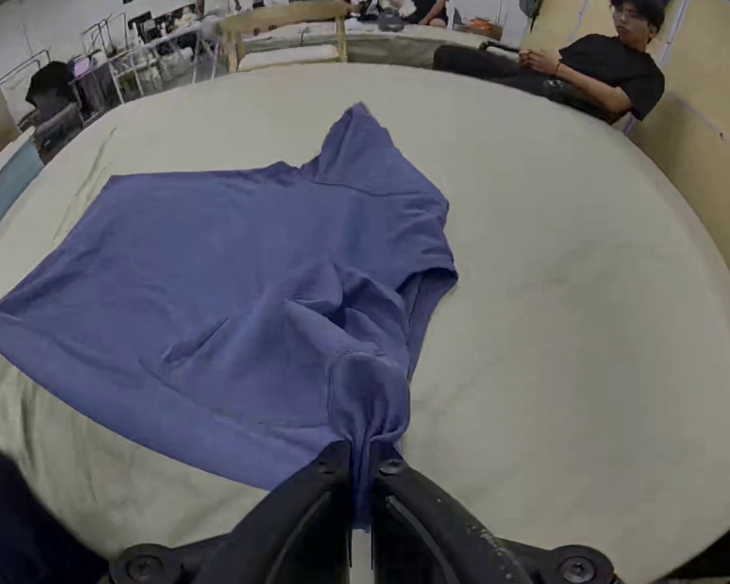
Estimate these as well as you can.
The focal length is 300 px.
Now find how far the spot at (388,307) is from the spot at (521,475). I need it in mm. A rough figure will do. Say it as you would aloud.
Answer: one hundred seventy-one millimetres
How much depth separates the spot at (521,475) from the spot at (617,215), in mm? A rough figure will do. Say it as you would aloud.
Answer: one hundred ninety millimetres
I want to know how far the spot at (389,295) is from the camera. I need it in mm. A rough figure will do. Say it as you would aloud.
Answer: two hundred thirty-eight millimetres
